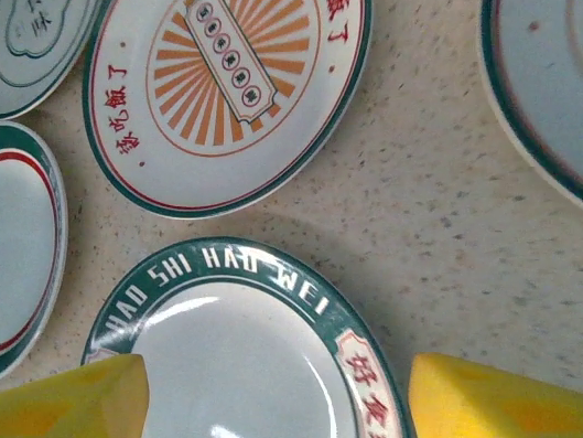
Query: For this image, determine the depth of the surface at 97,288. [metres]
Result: 0.258 meters
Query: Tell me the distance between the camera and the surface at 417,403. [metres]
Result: 0.091 meters
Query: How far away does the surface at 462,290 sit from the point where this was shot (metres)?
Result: 0.174 meters
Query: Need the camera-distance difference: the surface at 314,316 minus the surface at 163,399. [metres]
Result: -0.038 meters
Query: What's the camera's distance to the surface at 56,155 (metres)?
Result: 0.290 meters
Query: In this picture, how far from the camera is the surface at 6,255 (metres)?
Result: 0.298 meters
